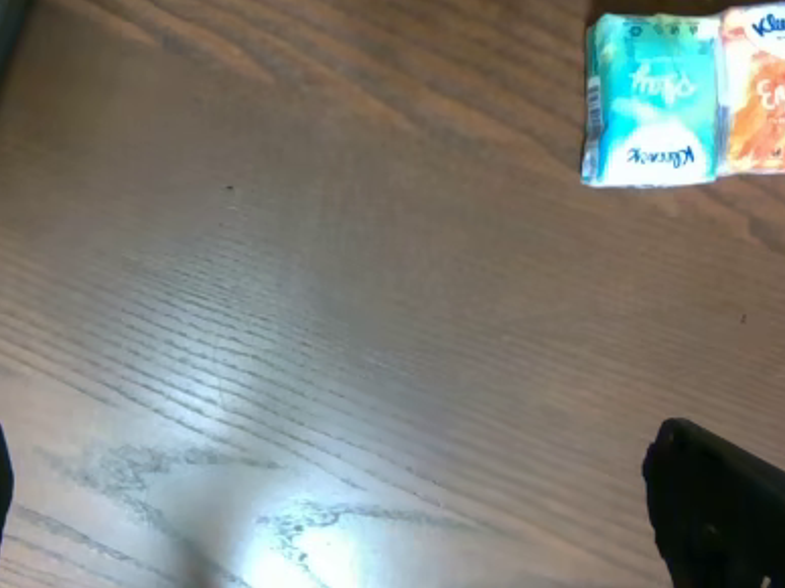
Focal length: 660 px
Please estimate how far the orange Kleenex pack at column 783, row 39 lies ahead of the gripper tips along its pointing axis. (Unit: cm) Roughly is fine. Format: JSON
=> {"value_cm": 22}
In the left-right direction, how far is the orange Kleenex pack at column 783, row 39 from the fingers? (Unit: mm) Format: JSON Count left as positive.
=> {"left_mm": -198}
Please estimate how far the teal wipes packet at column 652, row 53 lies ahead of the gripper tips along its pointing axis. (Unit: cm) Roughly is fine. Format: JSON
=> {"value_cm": 22}
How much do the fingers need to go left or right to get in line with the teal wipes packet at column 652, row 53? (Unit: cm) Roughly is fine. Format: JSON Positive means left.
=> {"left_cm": -14}
